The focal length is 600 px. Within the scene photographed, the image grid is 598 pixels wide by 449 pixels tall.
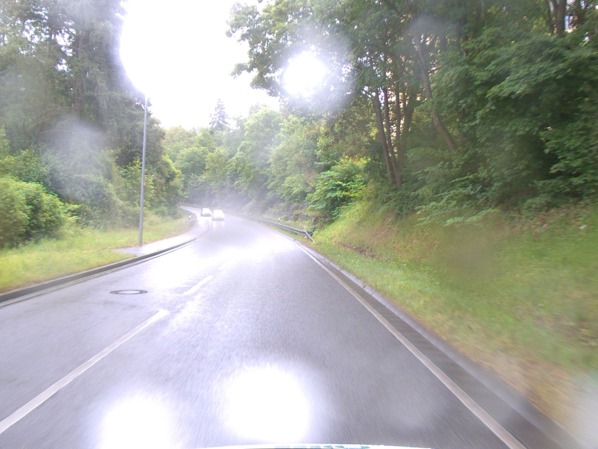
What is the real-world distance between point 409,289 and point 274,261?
35.6 ft

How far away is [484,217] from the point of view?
19.1 meters

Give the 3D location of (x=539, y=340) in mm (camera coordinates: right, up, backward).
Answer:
(2716, -1243, -6853)

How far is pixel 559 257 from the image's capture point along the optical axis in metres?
12.8

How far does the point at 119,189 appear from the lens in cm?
5227

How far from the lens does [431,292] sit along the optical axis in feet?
36.2

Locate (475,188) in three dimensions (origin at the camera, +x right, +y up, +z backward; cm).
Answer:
(542, 106, -1863)

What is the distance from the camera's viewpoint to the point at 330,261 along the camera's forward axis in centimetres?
2228

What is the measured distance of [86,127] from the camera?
49.8 meters

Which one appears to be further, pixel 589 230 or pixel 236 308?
pixel 589 230

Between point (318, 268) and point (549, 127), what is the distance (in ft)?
25.2

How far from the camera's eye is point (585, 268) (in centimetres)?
1137

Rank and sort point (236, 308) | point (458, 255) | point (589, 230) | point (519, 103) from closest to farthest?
1. point (236, 308)
2. point (589, 230)
3. point (519, 103)
4. point (458, 255)

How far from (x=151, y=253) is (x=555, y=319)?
16900 mm

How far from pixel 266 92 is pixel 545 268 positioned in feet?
73.2

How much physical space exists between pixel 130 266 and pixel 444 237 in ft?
35.5

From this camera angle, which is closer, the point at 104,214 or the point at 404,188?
the point at 404,188

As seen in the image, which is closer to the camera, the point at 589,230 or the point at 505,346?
the point at 505,346

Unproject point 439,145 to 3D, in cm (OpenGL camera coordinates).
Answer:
(627, 337, -2704)

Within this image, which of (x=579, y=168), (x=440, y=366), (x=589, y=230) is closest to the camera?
(x=440, y=366)

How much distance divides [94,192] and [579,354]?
40416 millimetres

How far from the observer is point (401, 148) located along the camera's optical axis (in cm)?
2993

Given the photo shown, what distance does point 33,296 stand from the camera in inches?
457
